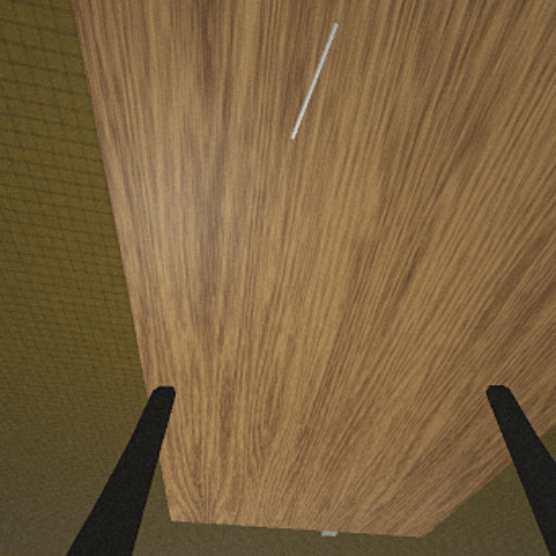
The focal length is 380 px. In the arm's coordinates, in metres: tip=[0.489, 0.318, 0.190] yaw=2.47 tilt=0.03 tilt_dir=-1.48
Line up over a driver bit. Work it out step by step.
Driver bit: pixel (314, 78)
Where the gripper would land: (320, 143)
Error right in the image ≈ -0.006 m
Error up in the image ≈ 0.043 m
Image right, in the arm's axes = (cos(yaw), sin(yaw)) = (cos(2.47), sin(2.47)) = (-0.783, 0.622)
Image up, in the arm's axes = (-sin(yaw), cos(yaw)) = (-0.622, -0.783)
Move = error right × image right + error up × image up = -0.006 × (-0.783, 0.622) + 0.043 × (-0.622, -0.783) = (-0.022, -0.037) m
Goal = tip + move = (0.489, 0.318) + (-0.022, -0.037) = (0.467, 0.281) m
Distance to move = √((-0.022)² + (-0.037)²) = 0.043 m
Lined up before the move (within 0.02 m)? 0.043 ≥ 0.02, so no
